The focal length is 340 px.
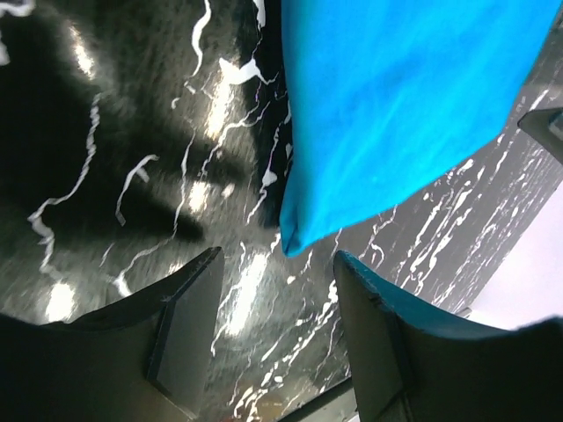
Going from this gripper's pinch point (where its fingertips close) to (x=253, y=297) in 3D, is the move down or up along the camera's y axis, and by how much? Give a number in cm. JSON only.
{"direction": "down", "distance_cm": 2.9}

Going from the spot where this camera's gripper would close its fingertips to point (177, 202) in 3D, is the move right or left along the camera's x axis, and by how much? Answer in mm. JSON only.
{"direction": "left", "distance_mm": 39}

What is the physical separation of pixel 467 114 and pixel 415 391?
17.9 cm

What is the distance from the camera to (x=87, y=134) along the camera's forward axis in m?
0.099

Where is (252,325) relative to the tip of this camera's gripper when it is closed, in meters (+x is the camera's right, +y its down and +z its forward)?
(-0.017, 0.051, 0.066)

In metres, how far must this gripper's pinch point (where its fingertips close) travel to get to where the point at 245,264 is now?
0.034

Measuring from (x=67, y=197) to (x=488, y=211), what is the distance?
1.442ft

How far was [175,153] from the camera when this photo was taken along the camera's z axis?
0.393 ft

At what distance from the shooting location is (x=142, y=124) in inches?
4.24

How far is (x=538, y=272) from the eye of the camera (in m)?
0.680

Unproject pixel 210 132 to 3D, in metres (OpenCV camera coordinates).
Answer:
(-0.026, -0.030, 0.124)

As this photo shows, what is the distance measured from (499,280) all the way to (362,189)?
72.6 centimetres

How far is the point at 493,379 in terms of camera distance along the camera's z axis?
45 millimetres

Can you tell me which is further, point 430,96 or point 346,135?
point 430,96

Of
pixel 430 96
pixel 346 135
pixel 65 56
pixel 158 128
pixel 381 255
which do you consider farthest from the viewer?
pixel 381 255

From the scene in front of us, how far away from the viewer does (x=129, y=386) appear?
0.208 feet

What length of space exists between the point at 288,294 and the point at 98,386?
0.171 meters

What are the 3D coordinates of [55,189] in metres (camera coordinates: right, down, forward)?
(-0.068, -0.007, 0.102)

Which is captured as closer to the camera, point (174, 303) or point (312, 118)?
point (174, 303)

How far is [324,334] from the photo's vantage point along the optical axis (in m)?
0.299

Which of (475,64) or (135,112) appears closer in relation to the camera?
(135,112)

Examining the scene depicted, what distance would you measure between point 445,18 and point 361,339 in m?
0.131

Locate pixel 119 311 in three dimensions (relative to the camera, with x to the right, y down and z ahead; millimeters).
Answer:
(-37, 22, 78)

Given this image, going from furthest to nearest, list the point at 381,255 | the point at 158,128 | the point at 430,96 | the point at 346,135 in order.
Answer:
the point at 381,255, the point at 430,96, the point at 346,135, the point at 158,128

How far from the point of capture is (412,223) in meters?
0.285

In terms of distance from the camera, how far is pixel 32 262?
110 mm

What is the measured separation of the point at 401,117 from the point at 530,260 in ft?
2.321
